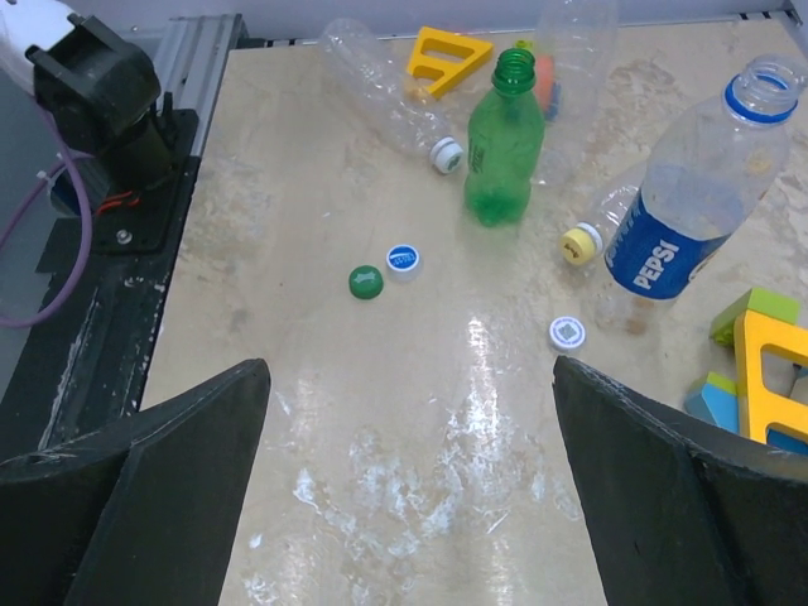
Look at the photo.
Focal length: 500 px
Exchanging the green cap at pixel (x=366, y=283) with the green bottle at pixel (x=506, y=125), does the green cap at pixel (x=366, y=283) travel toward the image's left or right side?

Right.

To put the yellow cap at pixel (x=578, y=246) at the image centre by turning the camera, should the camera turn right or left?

Right.

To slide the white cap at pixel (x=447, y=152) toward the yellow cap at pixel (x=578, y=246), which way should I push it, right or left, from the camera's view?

Right.

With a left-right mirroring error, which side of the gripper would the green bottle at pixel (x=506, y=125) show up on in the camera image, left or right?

Left.

